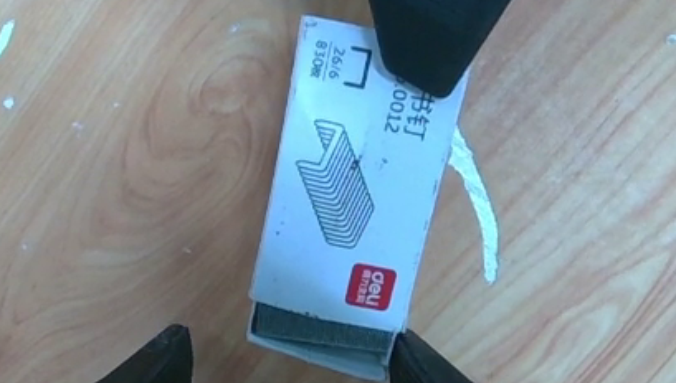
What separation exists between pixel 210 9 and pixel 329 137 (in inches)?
1.69

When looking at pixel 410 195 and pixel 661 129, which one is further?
pixel 661 129

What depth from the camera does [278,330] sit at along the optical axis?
0.461ft

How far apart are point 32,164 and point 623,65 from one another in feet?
0.416

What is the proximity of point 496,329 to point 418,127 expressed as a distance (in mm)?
50

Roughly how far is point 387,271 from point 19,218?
81 millimetres

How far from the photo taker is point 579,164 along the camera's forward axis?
153 millimetres

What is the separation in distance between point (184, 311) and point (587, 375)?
0.088 metres

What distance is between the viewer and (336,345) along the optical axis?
13.9 cm

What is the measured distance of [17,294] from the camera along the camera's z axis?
0.151 metres

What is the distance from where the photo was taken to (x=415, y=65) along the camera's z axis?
0.402ft

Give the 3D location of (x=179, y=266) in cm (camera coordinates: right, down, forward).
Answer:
(-3.4, 1.6, 15.2)

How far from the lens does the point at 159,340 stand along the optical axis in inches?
5.19

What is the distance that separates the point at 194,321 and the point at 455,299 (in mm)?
56

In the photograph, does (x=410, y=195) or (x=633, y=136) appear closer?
(x=410, y=195)

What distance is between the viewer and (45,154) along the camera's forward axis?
0.152m

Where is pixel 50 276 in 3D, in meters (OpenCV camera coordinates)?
(-0.063, 0.019, 0.151)

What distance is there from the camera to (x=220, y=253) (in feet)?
0.499

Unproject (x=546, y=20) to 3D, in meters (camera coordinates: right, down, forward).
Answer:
(0.043, -0.035, 0.153)

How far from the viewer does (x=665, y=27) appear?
154 millimetres
